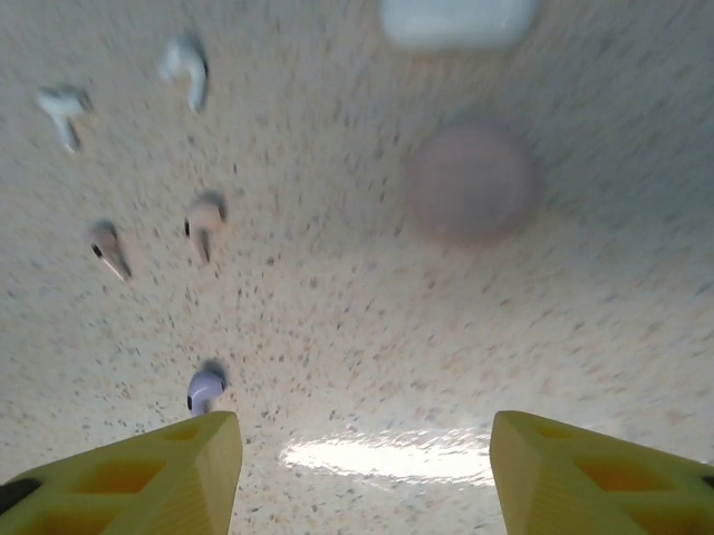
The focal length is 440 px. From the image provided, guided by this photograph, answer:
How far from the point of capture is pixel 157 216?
22.6 cm

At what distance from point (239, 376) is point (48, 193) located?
0.156 meters

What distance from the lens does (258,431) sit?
0.215 meters

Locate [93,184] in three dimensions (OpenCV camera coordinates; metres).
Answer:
(-0.146, -0.048, 0.238)

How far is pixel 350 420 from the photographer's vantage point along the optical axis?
0.657 feet

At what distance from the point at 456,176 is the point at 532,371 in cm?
8.5

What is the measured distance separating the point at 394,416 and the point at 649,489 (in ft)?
0.447

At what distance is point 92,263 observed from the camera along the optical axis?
0.241m

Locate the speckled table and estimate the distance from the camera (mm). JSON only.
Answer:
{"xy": [368, 323], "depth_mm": 195}

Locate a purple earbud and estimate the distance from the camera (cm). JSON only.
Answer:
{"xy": [204, 388], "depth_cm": 21.4}

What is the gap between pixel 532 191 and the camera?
0.172 meters

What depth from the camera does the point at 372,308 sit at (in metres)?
0.194

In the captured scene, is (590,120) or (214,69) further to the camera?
(214,69)

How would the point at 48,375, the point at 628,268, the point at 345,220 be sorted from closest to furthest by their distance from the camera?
the point at 628,268 → the point at 345,220 → the point at 48,375

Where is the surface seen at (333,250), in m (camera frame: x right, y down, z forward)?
(-0.012, -0.010, 0.198)

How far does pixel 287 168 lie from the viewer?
0.203m

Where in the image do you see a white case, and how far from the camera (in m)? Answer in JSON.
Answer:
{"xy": [457, 20], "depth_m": 0.158}

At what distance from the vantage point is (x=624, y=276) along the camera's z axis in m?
0.164

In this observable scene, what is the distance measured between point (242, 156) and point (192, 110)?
0.037m

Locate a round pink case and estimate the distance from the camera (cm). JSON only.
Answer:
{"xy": [473, 185], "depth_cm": 17.8}

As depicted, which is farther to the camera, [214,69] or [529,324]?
[214,69]
